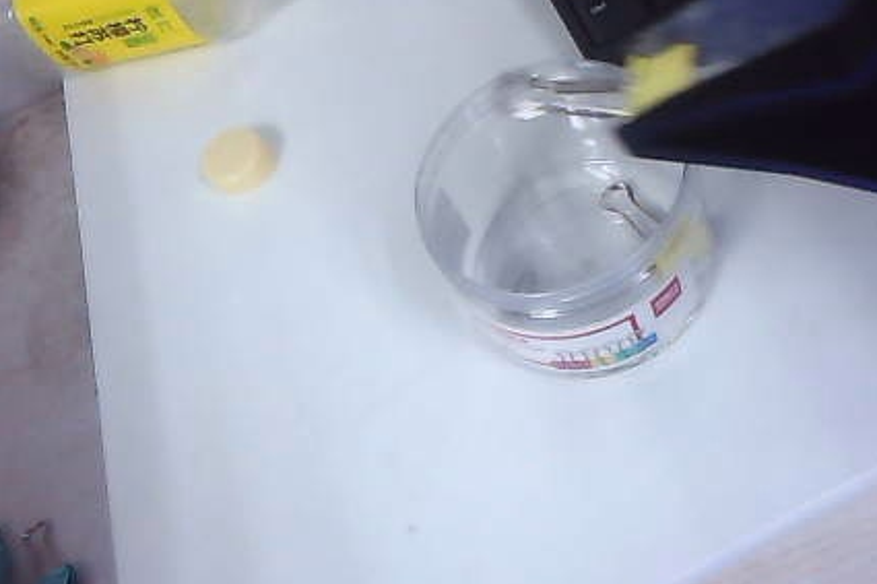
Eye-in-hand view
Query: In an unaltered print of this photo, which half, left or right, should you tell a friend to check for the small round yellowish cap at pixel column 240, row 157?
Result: left
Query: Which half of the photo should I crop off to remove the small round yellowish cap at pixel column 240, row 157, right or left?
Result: left
